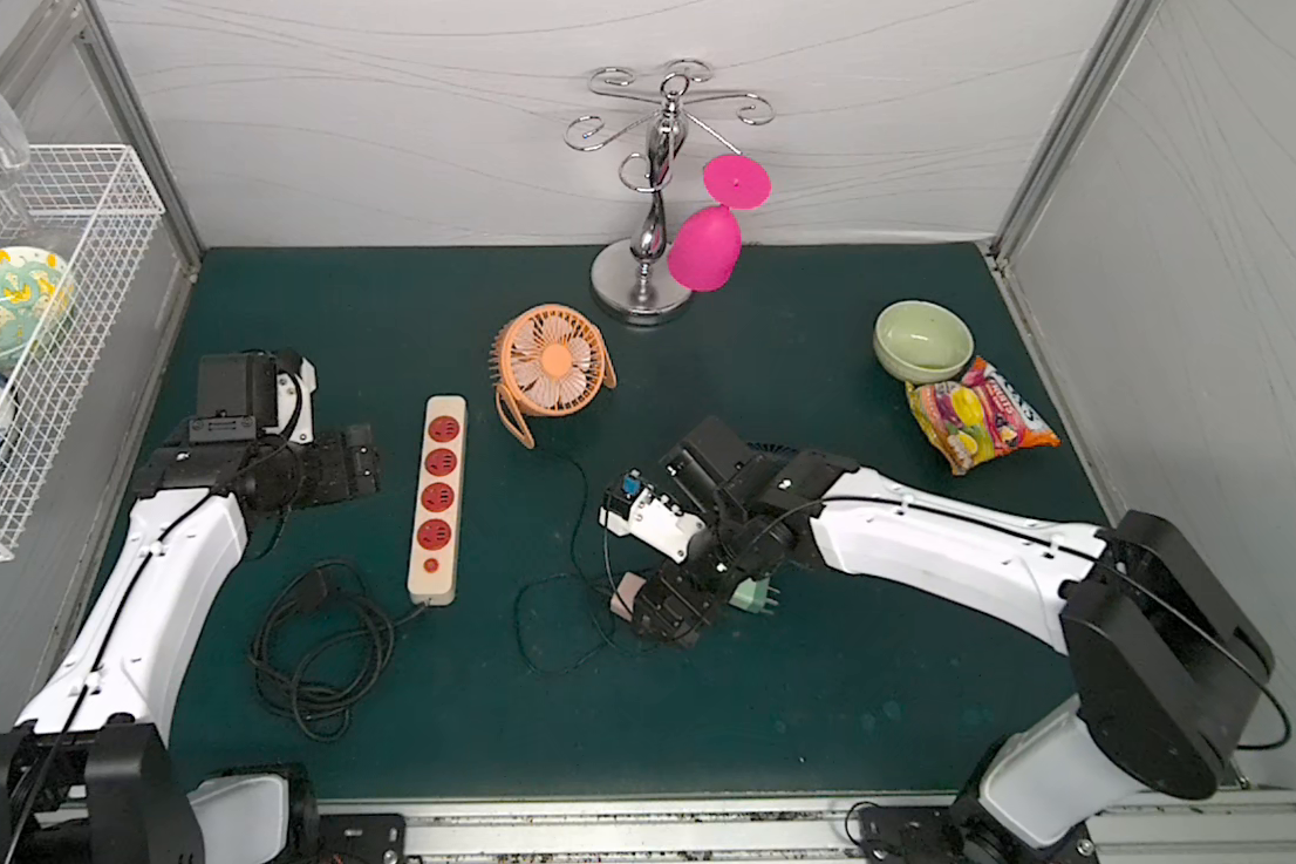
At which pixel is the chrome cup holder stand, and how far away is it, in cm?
(636, 281), 118.9 cm
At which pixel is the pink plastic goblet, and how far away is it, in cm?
(704, 254), 101.7 cm
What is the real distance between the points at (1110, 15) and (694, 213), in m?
0.533
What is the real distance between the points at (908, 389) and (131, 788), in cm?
90.5
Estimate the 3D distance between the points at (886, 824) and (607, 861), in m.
0.251
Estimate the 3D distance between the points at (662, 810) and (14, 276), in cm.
73.9
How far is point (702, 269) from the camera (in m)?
1.038
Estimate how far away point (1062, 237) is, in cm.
119.8
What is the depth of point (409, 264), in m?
1.226
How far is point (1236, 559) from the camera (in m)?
0.673
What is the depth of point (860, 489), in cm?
61.0
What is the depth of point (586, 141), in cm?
96.7
